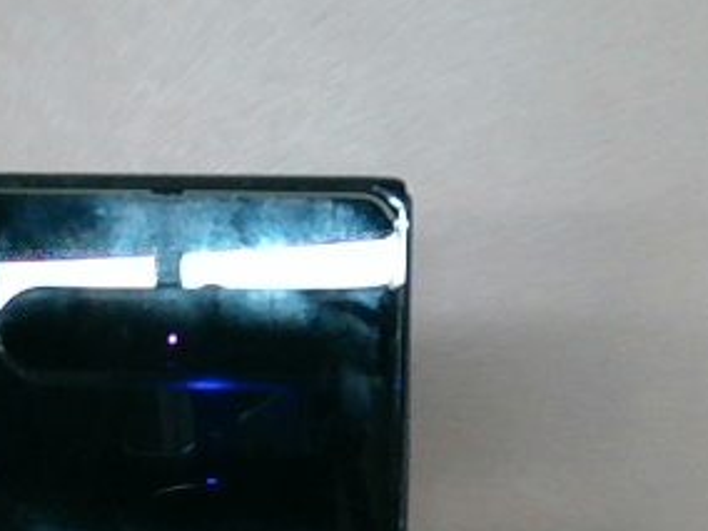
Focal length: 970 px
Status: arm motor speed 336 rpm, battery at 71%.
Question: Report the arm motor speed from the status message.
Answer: 336 rpm

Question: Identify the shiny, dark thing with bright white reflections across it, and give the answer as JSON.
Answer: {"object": "glossy black rectangular item, possibly an electronic device"}

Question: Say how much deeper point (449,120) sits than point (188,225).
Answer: Around 5.7 cm

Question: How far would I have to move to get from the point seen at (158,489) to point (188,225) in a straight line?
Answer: Around 3.6 cm

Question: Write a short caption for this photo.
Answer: Corner of something glossy against a plain backdrop

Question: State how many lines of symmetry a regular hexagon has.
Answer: A regular hexagon has six lines of symmetry.

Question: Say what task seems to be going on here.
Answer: Unclear; perhaps a close-up inspection

